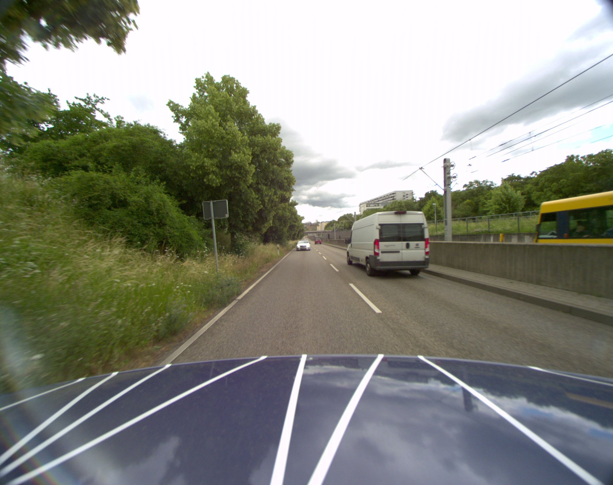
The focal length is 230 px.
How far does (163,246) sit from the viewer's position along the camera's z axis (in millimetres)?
8591

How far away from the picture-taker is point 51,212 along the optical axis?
643cm

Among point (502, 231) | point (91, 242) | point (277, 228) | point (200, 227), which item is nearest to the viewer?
point (91, 242)

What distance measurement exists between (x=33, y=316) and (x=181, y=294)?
2.66m

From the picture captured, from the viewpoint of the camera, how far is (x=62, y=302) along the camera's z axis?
3181 mm

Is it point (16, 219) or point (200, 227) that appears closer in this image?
point (16, 219)

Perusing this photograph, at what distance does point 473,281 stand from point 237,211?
36.6ft

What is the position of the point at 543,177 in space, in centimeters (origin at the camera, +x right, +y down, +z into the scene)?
(4290, -1174, 4136)

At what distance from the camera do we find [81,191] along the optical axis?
728 cm

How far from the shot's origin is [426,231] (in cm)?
663

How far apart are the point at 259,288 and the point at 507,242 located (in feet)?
60.8

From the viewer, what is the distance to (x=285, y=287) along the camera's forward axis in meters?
8.07

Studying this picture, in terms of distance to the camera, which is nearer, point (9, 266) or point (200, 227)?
point (9, 266)

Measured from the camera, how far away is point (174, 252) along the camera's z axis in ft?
31.1

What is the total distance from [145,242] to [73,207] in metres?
2.55

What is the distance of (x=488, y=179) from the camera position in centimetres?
5824

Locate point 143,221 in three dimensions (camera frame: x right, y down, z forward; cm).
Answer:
(-598, -78, 824)

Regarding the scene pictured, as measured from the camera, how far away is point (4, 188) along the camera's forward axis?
5.78 metres

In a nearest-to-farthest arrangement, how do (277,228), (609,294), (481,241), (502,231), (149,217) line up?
(609,294), (149,217), (502,231), (481,241), (277,228)

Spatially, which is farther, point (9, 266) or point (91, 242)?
point (91, 242)

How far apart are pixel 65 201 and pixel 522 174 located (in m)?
69.7

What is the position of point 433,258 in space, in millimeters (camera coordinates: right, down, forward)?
(3751, 484, 6725)

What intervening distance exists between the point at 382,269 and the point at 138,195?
9026mm
